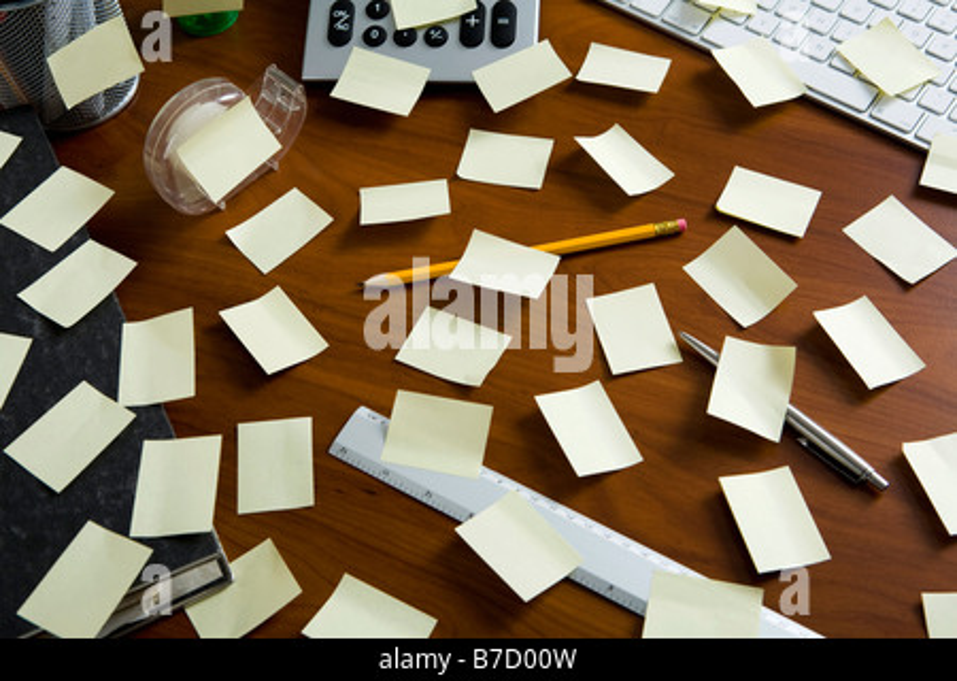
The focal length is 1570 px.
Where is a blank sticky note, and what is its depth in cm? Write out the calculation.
Pixel: (86, 584)
Edges: (39, 626), (135, 541)
Span in the image = sqrt((135 - 39)^2 + (626 - 541)^2) = 128 px
Physical span: about 6.5 cm
Distance from the camera = focal length * physical span / span in the image = 1570 * 6.5 / 128 = 79.7 cm
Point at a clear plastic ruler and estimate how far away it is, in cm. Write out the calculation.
Pixel: (585, 535)
Edges: (339, 437), (815, 637)
Span in the image = sqrt((815 - 339)^2 + (637 - 437)^2) = 516 px
Physical span: about 26.6 cm
Distance from the camera = focal length * physical span / span in the image = 1570 * 26.6 / 516 = 80.9 cm
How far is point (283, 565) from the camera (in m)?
0.81
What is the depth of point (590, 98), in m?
0.95
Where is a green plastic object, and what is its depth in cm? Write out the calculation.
Pixel: (207, 24)
Edges: (181, 26), (237, 18)
Span in the image = sqrt((237 - 181)^2 + (26 - 18)^2) = 57 px
Physical span: about 3.5 cm
Distance from the camera = focal length * physical span / span in the image = 1570 * 3.5 / 57 = 96.4 cm
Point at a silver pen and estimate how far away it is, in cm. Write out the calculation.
Pixel: (813, 435)
Edges: (681, 333), (883, 490)
Span in the image = sqrt((883 - 681)^2 + (490 - 333)^2) = 256 px
Physical span: about 13.3 cm
Distance from the camera = focal length * physical span / span in the image = 1570 * 13.3 / 256 = 81.6 cm
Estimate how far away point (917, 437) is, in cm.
82.7
